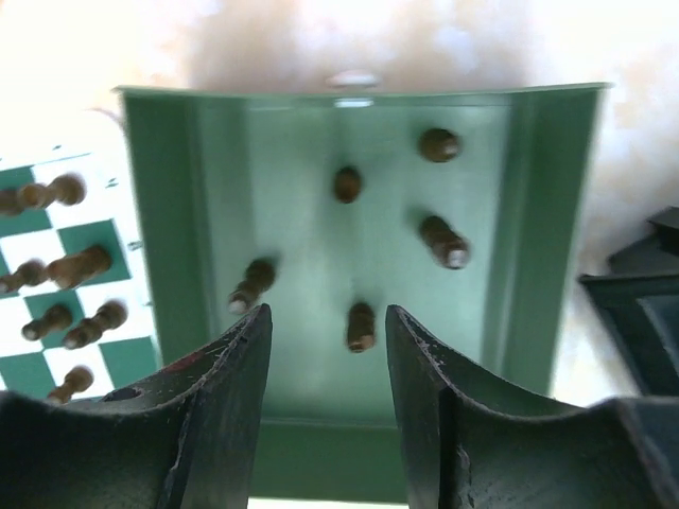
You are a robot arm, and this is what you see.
Q: Should a rope on the board at 88,148 be pulled rightwards to centre it in the frame?
A: yes
Q: The green tray at 234,170 sits toward which compass direction, east or west, if this photo was taken with the camera level and looking north?
A: west
